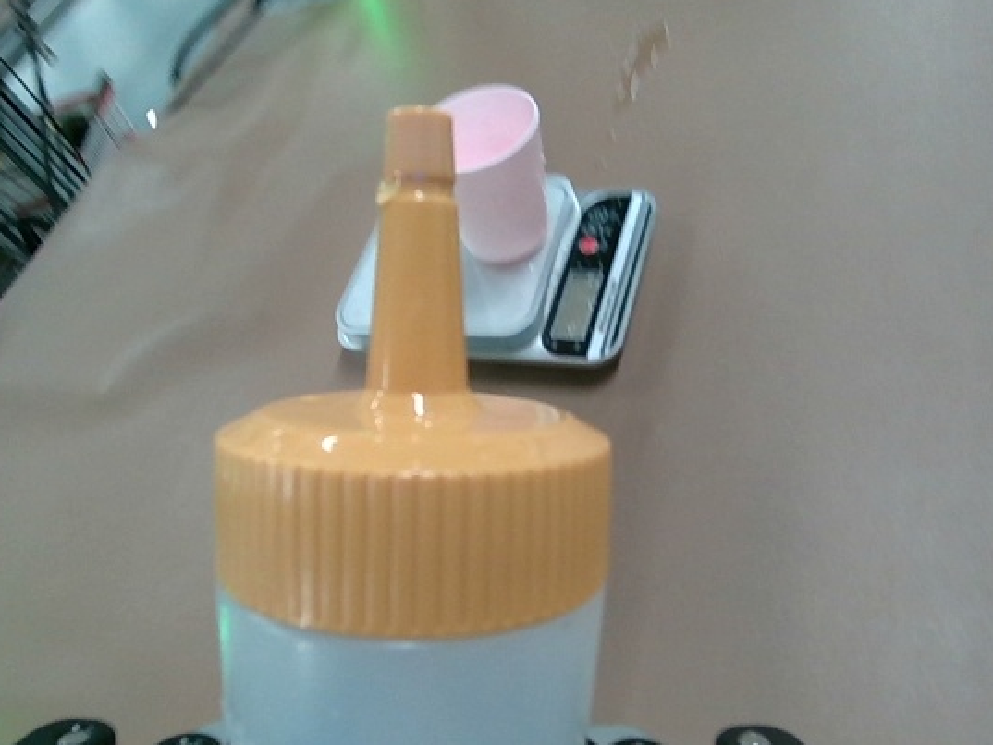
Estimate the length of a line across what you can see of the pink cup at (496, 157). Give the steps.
True size ≈ 10.6 cm
Endpoints: (484, 85), (515, 261)
Apparent size = √((515 − 484)² + (261 − 85)²) = 179 px
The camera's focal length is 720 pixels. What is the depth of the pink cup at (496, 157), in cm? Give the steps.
Distance = focal length × true size ÷ apparent size = 720 × 10.6 ÷ 179 = 42.6 cm
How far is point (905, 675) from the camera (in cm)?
30.5
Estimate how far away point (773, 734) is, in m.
0.106
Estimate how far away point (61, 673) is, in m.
0.448
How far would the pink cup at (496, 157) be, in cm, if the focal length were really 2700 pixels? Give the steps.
Distance = focal length × true size ÷ apparent size = 2700 × 10.6 ÷ 179 = 159.9 cm
